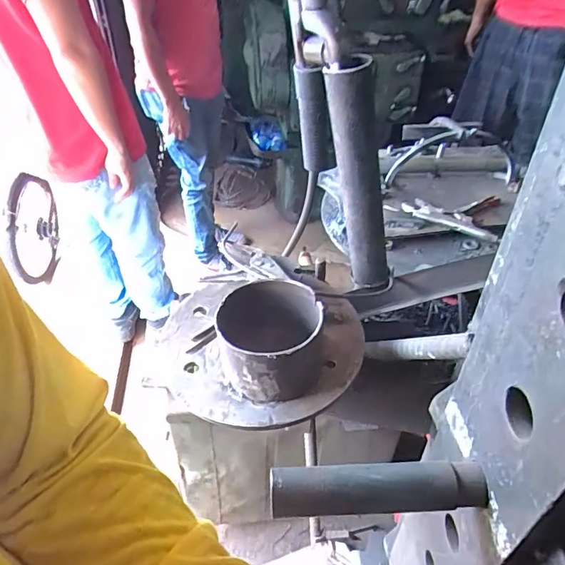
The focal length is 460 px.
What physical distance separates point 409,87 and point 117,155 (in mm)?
1234

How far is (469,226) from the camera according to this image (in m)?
0.765

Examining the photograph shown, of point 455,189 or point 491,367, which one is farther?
point 455,189

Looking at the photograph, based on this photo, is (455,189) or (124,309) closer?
(455,189)

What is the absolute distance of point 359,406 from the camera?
0.610 meters

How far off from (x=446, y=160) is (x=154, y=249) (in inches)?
34.74

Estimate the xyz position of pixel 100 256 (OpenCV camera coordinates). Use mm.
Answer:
(-596, -86, 1517)

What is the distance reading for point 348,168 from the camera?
0.530 meters

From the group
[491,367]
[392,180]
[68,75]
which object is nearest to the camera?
[491,367]

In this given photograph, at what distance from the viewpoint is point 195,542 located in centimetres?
28.5

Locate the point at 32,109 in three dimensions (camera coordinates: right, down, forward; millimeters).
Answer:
(-564, -390, 1042)

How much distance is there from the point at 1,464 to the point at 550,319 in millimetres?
317

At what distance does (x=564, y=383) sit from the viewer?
241mm

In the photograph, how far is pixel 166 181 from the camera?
2.705 meters

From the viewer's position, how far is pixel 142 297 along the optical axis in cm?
154.3

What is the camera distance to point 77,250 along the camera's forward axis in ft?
4.999

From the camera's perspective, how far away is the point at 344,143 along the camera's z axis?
1.663ft

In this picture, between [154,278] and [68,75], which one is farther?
[154,278]

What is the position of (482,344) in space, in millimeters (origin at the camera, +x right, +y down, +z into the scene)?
(145, 45, 334)

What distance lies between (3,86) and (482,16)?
1.421 meters

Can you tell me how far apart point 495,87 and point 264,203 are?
114.9 centimetres

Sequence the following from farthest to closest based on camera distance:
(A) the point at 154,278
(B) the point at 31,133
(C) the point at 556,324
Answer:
1. (A) the point at 154,278
2. (B) the point at 31,133
3. (C) the point at 556,324

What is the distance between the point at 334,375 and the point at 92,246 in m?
1.219
